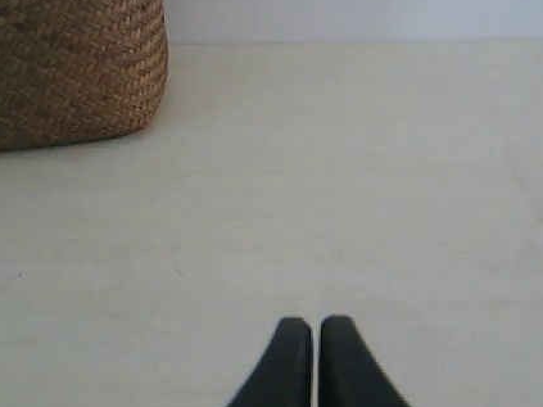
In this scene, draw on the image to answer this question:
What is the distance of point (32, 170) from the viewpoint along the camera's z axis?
498 millimetres

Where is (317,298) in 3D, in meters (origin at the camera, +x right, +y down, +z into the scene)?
(0.027, 0.055, 0.364)

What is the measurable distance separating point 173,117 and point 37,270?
0.632 ft

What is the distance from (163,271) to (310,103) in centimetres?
22.7

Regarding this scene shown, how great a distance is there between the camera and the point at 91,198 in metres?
0.46

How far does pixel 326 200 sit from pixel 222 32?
300 millimetres

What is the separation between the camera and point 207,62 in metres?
0.64

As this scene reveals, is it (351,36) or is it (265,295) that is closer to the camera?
(265,295)

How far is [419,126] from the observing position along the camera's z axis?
50.6 centimetres

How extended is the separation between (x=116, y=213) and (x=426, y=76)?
0.31 meters

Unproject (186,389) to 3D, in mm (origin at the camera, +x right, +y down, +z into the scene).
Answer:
(-42, 93, 323)

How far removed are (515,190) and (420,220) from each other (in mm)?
75

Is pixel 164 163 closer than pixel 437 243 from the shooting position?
No

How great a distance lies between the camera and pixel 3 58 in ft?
1.47

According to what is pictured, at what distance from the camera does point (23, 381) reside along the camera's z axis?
0.34 metres

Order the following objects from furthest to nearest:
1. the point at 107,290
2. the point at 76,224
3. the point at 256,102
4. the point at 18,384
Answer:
the point at 256,102 → the point at 76,224 → the point at 107,290 → the point at 18,384

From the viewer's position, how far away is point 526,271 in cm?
36.5

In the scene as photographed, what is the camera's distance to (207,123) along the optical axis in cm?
53.6

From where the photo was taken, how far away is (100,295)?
0.38 m

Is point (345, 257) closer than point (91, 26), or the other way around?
point (345, 257)

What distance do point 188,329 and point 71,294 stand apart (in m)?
0.08

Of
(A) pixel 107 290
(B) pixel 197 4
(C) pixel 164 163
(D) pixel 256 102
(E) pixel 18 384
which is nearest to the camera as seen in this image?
(E) pixel 18 384

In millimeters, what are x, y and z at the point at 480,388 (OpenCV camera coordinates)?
(102, 90, 306)
